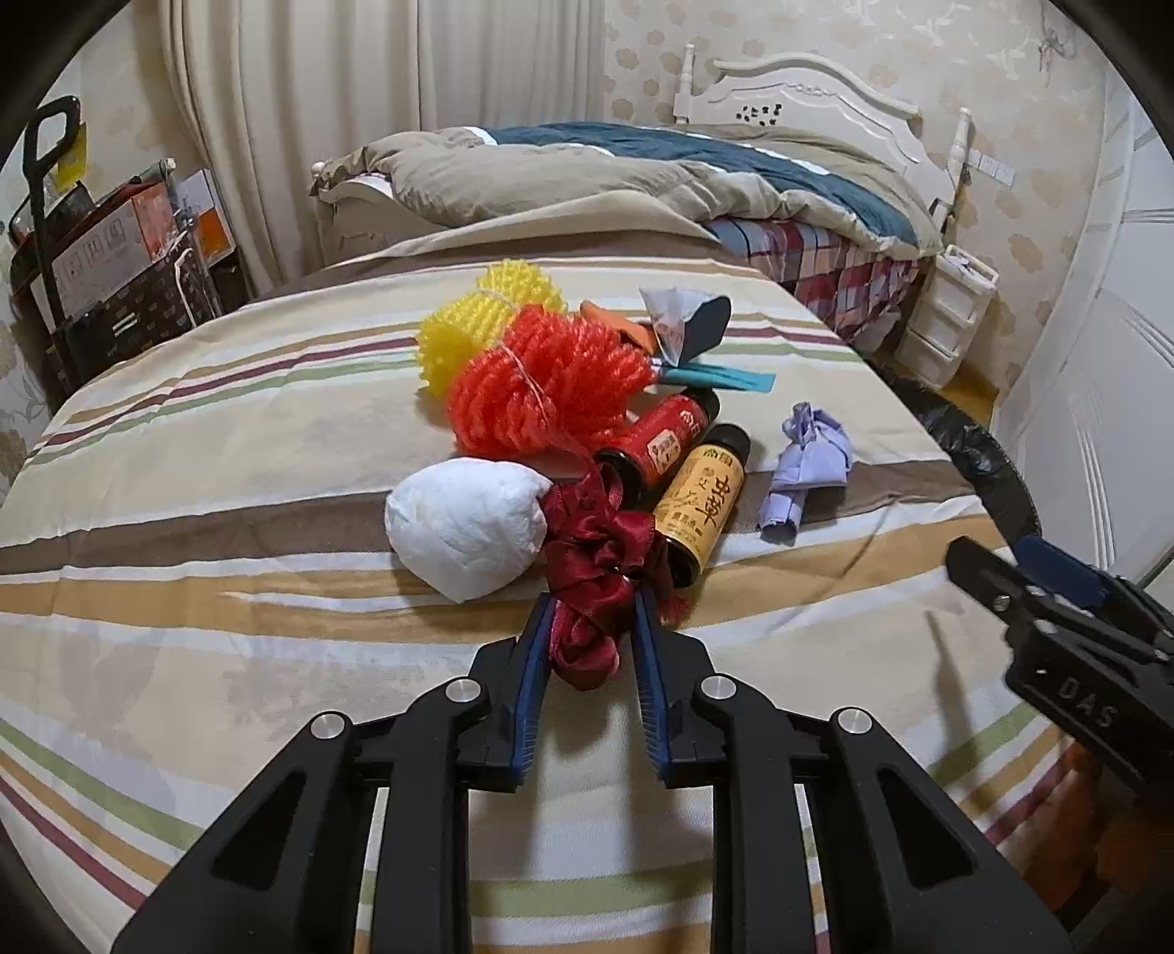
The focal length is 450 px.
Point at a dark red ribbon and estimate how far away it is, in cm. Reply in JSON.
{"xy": [601, 551], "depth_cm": 11.7}
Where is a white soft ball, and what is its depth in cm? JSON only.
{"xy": [467, 525], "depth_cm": 12.4}
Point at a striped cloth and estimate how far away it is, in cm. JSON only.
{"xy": [845, 282], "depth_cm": 85.1}
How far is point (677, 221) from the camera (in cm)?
34.2
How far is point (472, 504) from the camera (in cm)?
12.5
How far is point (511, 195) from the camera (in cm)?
42.5
